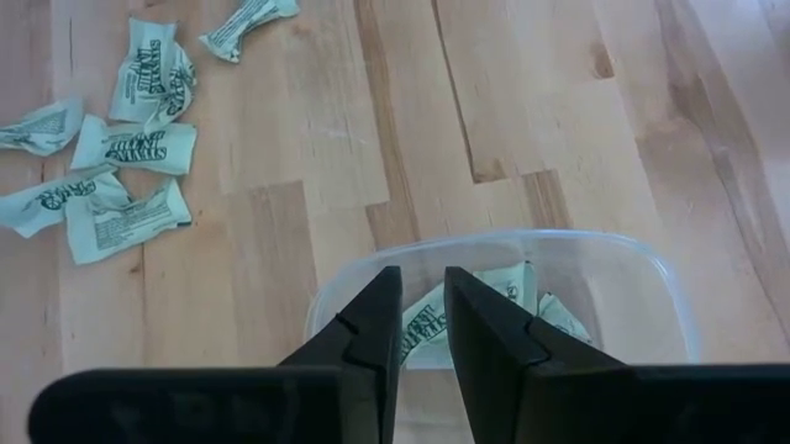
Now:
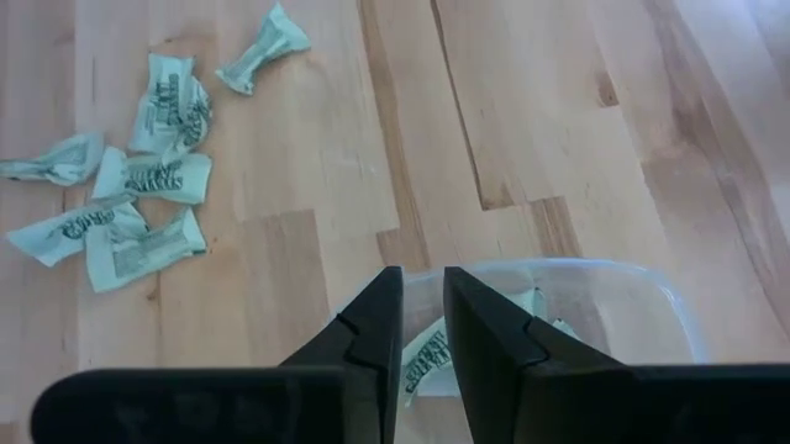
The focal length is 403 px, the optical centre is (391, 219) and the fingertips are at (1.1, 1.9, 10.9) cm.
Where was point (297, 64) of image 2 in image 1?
[285, 31]
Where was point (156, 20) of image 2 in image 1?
out of view
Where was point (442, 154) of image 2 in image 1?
[434, 127]
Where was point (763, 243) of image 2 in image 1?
[753, 217]
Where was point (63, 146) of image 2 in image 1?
[39, 113]
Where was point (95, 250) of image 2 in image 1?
[76, 222]
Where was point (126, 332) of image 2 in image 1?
[109, 306]
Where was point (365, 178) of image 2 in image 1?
[355, 150]
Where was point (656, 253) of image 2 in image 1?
[646, 225]
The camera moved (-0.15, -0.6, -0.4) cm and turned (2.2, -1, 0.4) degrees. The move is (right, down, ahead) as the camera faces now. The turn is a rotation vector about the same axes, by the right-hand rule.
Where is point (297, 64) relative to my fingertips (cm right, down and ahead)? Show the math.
In image 1: (285, 31)
Lens distortion: small
Corrected for the turn = (285, 31) rotated by (-2.2, 1, -0.4) degrees = (293, 51)
Parallax in y = 51 − 64 = -13 px
Pixels from centre = 51 − 219 = -168 px
Depth = (focal length × move down − pixels from centre × move ahead) ÷ parallax = (403 × (-0.6) − (-168) × (-0.4)) ÷ (-13) = (-241.8 − 67.2) ÷ (-13) = -309 ÷ (-13) = 23.8 cm
Right of the camera = (x − centre x) × depth ÷ focal length = (297 − 391) × 23.8 ÷ 403 = -5.6 cm
Down from the camera = (y − centre y) × depth ÷ focal length = (64 − 219) × 23.8 ÷ 403 = -9.2 cm
From the fingertips = (right, down, depth) − fingertips = (-5.6, -9.2, 23.8) − (1.1, 1.9, 10.9) = (-6.7, -11.1, 12.9) cm
Would closing now pinch that exact spot? no
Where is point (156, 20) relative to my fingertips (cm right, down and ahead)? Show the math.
In image 1: out of view, so can't triangulate
Estimated depth ≈ 24.7 cm
Right of the camera ≈ -14.6 cm
Down from the camera ≈ -12.4 cm
From the fingertips = (right, down, depth) − fingertips = (-14.6, -12.4, 24.7) − (1.1, 1.9, 10.9) = (-15.7, -14.3, 13.8) cm
Would closing now pinch that exact spot? no
